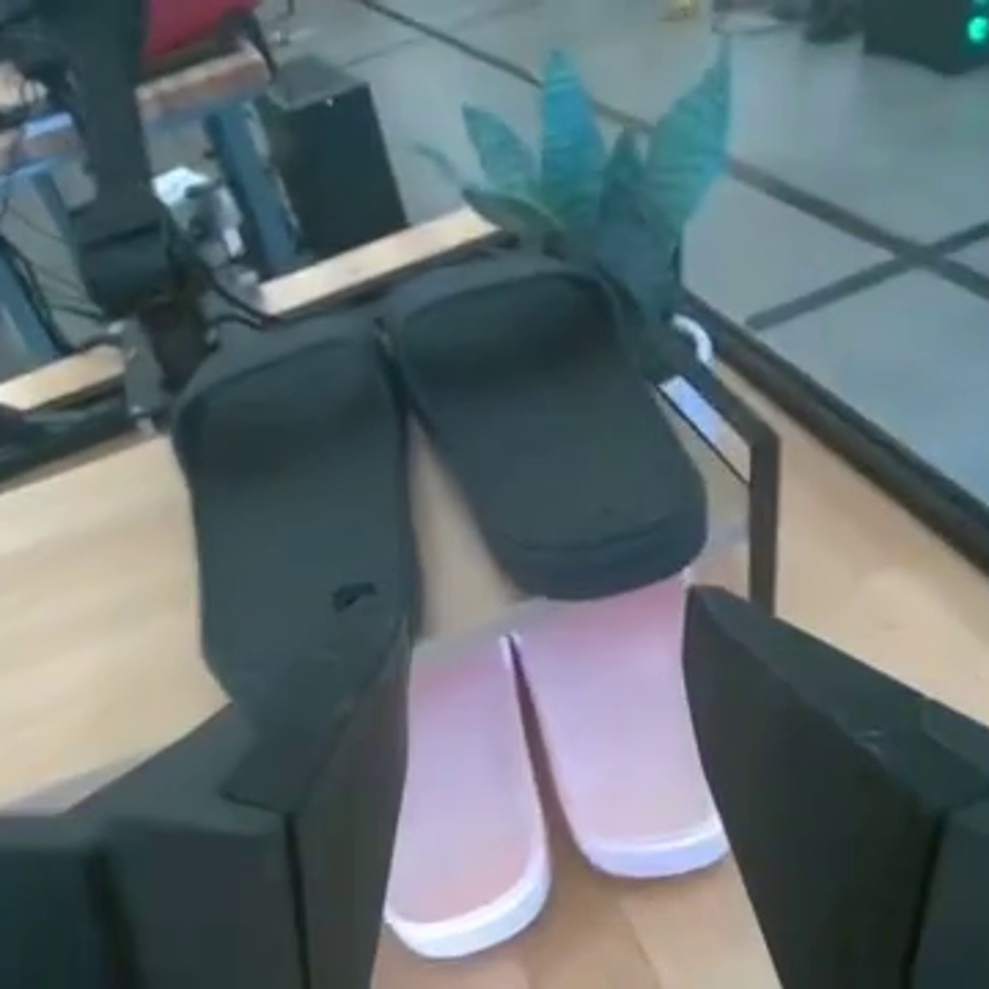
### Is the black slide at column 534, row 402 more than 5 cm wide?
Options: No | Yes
Yes

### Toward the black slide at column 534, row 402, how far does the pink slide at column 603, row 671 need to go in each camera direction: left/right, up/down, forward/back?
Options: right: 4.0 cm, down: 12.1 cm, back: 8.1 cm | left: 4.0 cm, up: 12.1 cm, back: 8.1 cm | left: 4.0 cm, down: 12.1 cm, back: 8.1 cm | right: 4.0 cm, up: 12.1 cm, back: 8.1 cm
left: 4.0 cm, up: 12.1 cm, back: 8.1 cm

